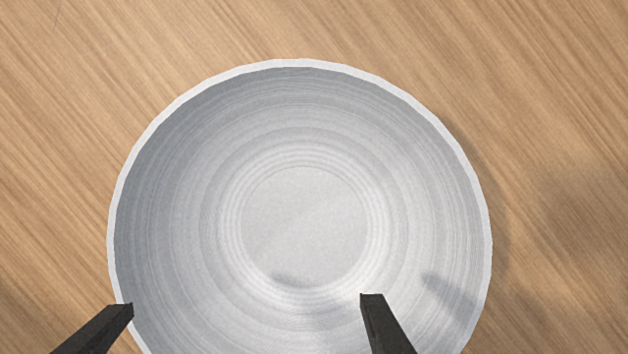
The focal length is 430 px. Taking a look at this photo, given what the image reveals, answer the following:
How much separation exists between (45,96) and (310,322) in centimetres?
17.9

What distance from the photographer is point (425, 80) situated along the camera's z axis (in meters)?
0.208

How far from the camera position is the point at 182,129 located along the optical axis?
180 mm

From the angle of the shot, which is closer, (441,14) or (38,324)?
(441,14)

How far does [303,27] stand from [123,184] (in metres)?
0.111

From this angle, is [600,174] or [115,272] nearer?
[115,272]

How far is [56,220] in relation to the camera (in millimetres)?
228

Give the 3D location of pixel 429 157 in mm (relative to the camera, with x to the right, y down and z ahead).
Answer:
(49, -8, 181)

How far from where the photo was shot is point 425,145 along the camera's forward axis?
0.177 metres

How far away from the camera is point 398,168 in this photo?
0.650 feet

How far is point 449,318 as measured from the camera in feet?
0.598

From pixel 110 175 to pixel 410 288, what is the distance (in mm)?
164

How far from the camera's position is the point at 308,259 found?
0.719ft

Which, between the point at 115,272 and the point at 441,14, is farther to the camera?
the point at 441,14

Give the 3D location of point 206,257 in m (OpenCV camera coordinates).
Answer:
(-0.054, 0.040, 0.214)

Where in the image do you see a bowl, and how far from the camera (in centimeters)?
(296,217), 21.7 centimeters

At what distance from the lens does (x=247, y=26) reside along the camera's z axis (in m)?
0.209

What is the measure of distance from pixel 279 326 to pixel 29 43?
0.192 metres
